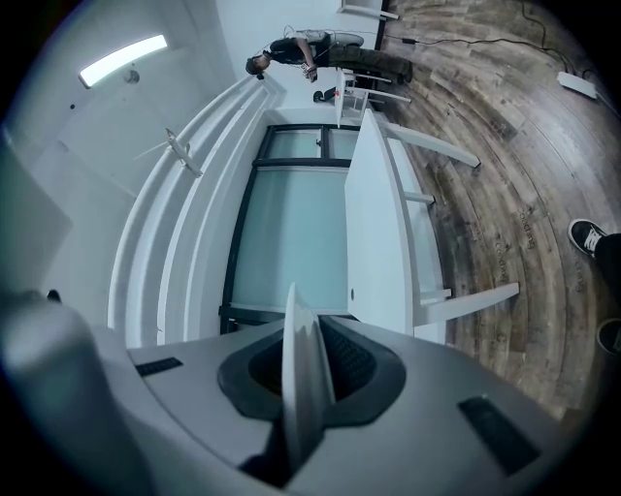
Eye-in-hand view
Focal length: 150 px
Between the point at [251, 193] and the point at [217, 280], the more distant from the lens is the point at [251, 193].
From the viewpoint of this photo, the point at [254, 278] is one hundred twelve centimetres away.
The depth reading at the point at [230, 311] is ninety-five centimetres.
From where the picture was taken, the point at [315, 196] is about one hundred thirty-eight centimetres away.
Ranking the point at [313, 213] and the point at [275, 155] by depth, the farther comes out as the point at [275, 155].
